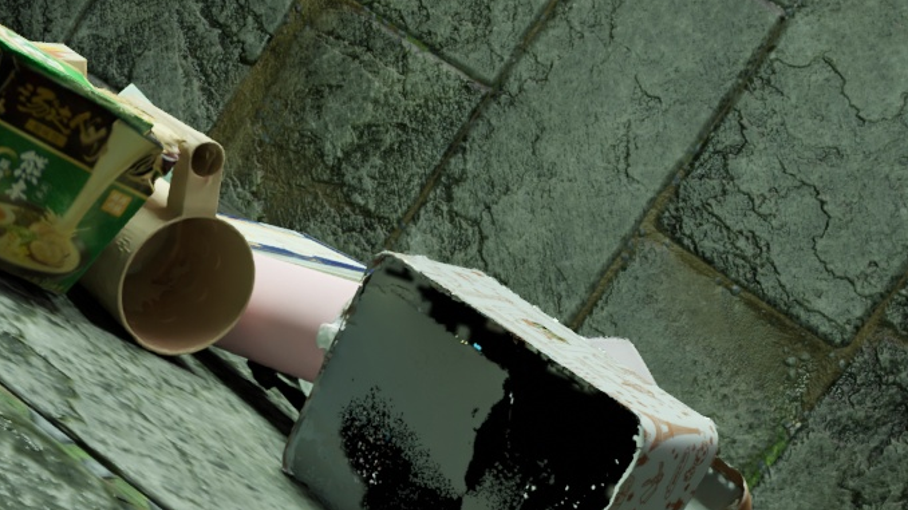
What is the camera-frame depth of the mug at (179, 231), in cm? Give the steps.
Edges: (199, 132), (153, 352)
True size across the line of sight ≈ 12.8 cm
Size in the image = √((199 − 153)² + (352 − 132)²) = 225 px
Focal length ≈ 1230 px
Depth = focal length × true size ÷ size in the image = 1230 × 12.8 ÷ 225 = 70.0 cm
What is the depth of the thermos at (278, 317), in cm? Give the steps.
Edges: (307, 267), (264, 366)
True size across the line of sight ≈ 6.4 cm
Size in the image = √((307 − 264)² + (366 − 267)²) = 108 px
Depth = focal length × true size ÷ size in the image = 1230 × 6.4 ÷ 108 = 72.9 cm
